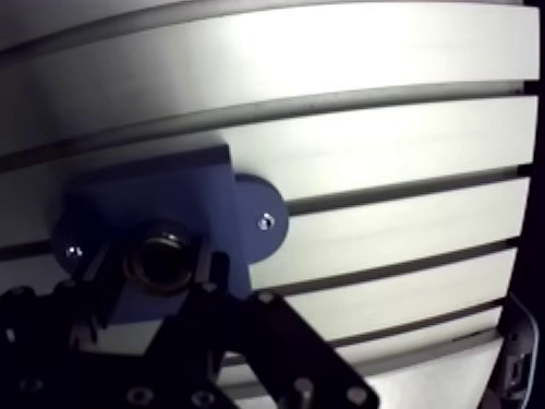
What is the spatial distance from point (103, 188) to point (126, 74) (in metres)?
0.05

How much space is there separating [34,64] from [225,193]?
4.12 inches

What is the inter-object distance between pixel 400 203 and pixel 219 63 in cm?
11.6

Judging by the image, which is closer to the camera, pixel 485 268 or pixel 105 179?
pixel 105 179

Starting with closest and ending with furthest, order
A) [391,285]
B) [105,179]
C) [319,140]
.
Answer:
[105,179], [319,140], [391,285]

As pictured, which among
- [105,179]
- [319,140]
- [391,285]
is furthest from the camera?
[391,285]

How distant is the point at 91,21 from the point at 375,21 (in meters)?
0.12

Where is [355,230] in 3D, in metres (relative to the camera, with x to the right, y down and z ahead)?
(0.044, 0.014, 0.217)

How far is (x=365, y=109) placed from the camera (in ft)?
0.62

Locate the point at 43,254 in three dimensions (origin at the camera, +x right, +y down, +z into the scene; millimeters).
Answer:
(-123, 27, 199)

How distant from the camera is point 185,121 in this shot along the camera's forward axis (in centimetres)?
18.4

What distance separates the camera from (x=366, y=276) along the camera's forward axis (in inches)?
9.28

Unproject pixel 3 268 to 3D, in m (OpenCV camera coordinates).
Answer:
(-0.150, 0.036, 0.197)

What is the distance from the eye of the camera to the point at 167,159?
17.8 cm

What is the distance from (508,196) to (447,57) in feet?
0.31

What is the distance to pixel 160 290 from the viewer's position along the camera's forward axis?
175mm

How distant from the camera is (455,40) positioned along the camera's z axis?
0.586 feet

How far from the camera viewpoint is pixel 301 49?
173 millimetres

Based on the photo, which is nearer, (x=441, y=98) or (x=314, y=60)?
(x=314, y=60)

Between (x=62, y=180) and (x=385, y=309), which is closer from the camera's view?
(x=62, y=180)

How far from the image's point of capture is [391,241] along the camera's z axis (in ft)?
0.73

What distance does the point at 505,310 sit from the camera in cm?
27.8

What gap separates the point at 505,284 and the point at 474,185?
0.287ft
